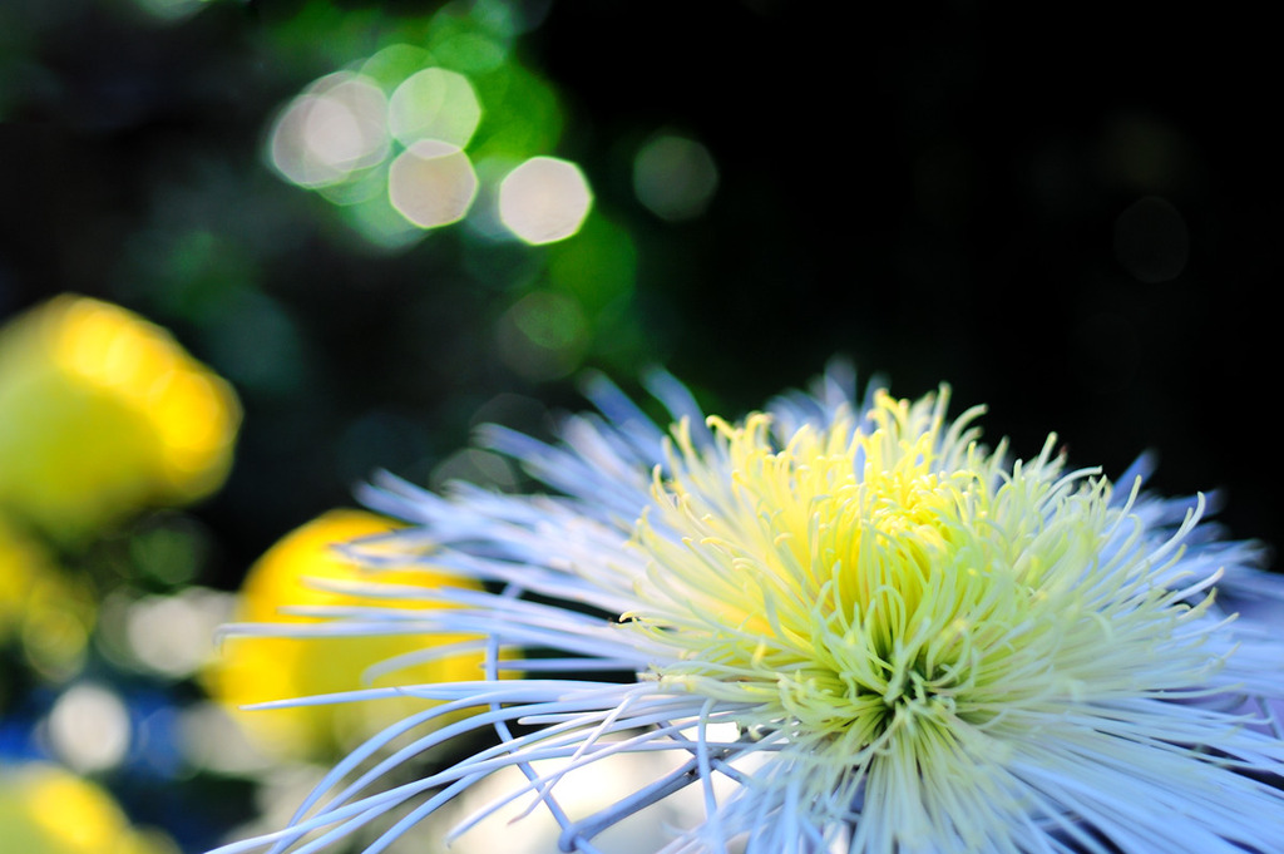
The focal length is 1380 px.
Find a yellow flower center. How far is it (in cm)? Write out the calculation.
Position in the image: (888, 582)
Endpoints: (637, 543), (1188, 608)
Apparent size = sqrt((1188 - 637)^2 + (608 - 543)^2) = 555 px
Physical size: about 6.5 cm
Depth = focal length * physical size / apparent size = 1380 * 6.5 / 555 = 16.2 cm
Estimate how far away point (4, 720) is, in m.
0.237
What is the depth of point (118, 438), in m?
0.239
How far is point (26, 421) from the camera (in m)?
0.234
